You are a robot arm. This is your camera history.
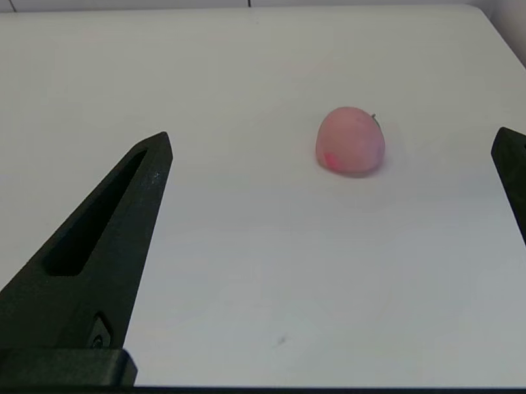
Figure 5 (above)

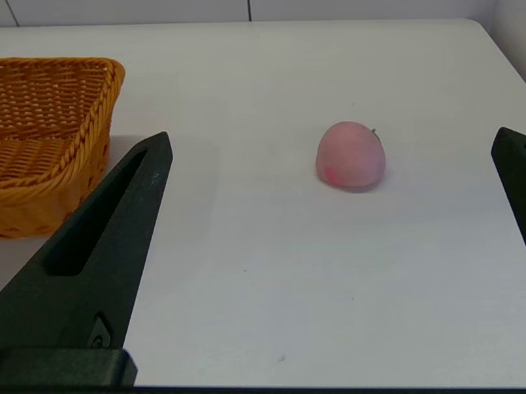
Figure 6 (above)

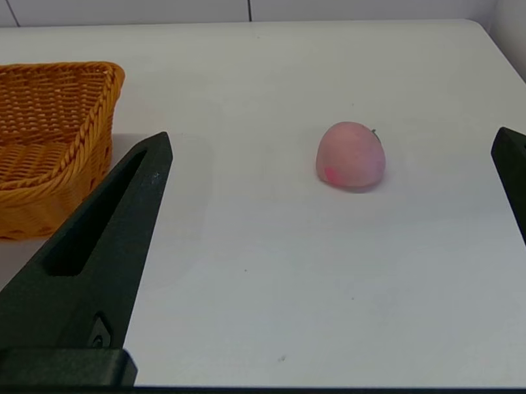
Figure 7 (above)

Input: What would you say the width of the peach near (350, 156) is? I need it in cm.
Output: 6.4 centimetres
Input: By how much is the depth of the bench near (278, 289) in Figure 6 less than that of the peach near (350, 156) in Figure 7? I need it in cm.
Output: 5.4 centimetres
